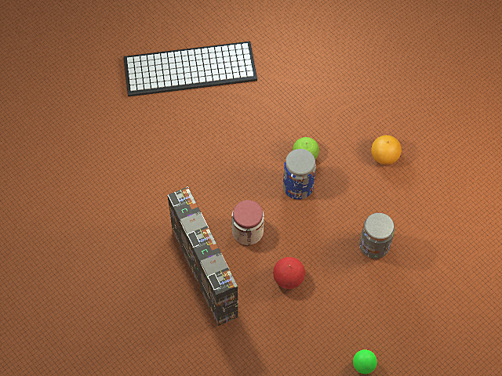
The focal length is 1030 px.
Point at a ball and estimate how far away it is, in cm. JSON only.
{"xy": [365, 361], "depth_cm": 240.2}
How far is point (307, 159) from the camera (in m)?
2.57
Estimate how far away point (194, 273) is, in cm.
254.4
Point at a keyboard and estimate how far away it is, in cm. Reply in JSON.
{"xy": [189, 68], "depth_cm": 284.2}
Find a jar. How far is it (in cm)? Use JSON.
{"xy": [299, 174], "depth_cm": 255.0}
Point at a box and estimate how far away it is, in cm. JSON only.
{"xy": [203, 256], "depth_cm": 237.3}
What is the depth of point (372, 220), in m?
2.51
